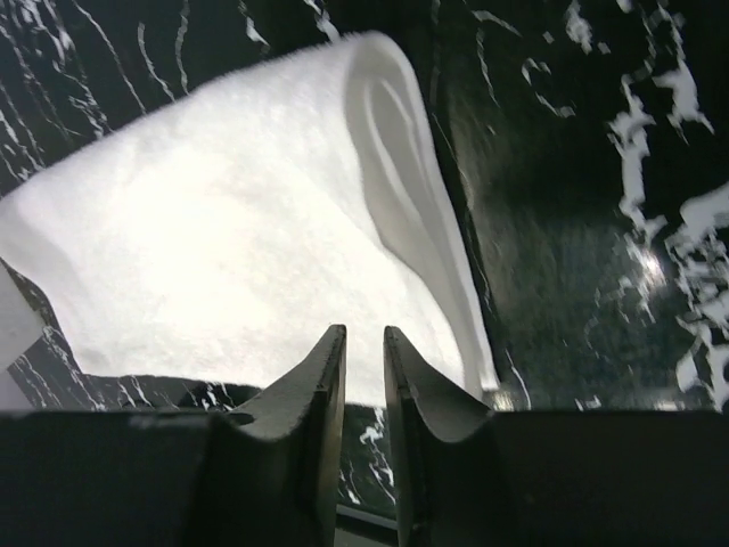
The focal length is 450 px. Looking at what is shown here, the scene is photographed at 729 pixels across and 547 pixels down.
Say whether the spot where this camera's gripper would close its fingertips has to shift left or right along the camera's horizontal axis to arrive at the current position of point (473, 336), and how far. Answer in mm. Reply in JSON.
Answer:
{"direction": "right", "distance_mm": 51}

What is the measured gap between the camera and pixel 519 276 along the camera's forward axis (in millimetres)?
190

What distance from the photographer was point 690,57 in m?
0.131

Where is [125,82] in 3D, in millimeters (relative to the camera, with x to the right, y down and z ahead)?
(-140, -113, 254)

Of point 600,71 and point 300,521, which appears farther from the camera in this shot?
point 600,71

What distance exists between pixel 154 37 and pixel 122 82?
0.143 feet

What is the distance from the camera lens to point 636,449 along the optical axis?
3.2 cm

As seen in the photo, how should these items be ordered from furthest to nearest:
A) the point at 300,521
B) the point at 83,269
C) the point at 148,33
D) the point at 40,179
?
the point at 83,269
the point at 40,179
the point at 148,33
the point at 300,521

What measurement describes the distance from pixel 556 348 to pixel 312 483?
163mm

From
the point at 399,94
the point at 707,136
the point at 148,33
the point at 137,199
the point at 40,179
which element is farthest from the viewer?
the point at 40,179

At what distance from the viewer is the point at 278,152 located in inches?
7.29

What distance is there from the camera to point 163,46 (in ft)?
0.747

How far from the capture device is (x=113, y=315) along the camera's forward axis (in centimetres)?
35.1

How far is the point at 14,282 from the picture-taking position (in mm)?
472

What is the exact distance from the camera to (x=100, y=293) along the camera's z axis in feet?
1.133

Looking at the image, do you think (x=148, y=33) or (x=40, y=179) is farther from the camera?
(x=40, y=179)

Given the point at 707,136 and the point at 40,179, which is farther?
the point at 40,179

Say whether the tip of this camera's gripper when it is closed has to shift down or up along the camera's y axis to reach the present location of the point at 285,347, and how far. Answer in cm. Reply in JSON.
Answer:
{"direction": "down", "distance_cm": 2.2}

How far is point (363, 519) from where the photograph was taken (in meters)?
0.353

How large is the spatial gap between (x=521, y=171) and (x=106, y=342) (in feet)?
1.171

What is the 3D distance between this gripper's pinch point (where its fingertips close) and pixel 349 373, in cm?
10.3

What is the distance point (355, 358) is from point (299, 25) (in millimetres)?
160

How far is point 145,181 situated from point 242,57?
9.2 cm

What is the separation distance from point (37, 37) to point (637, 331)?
1.211 feet

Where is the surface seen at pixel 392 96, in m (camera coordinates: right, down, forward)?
(0.009, -0.070, 0.171)

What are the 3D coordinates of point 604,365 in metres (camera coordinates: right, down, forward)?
(0.101, 0.037, 0.190)

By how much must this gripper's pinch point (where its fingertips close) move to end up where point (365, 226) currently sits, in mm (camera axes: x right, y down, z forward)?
(0, -41, 35)
